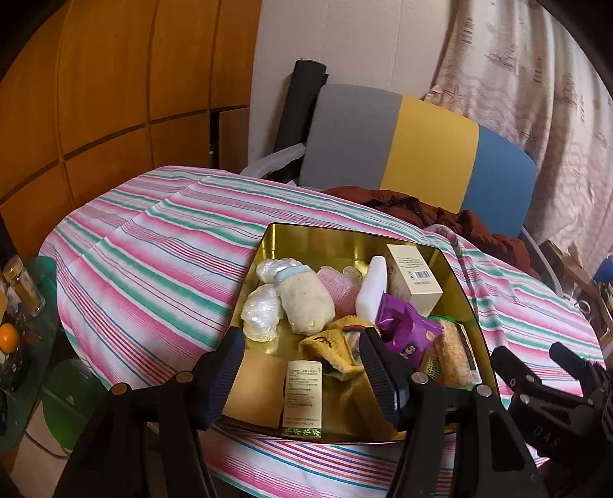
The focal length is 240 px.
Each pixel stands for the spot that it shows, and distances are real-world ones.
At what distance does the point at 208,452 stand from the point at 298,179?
112.2 cm

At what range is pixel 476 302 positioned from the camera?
0.31 metres

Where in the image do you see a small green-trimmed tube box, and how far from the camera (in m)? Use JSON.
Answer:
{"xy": [302, 398], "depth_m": 0.167}

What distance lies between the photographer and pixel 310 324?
22.6 cm

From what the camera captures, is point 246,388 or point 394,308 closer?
point 246,388

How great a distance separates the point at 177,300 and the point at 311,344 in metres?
0.18

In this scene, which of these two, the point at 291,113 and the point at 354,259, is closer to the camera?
the point at 354,259

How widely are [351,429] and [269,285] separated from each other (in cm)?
17.4

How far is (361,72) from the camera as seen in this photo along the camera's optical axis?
0.87 m

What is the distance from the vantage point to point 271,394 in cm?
16.6

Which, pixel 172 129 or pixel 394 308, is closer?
pixel 394 308

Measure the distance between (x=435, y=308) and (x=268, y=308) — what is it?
23.4cm

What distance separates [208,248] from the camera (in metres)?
0.35

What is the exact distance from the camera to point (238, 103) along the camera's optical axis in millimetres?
1088

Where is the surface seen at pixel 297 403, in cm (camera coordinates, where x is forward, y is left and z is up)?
(16.3, 0.3, -10.7)

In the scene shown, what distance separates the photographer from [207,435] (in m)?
0.16

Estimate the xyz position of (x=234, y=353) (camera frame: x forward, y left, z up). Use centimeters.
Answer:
(9.7, 3.0, -3.8)

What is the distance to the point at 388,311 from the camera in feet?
0.81
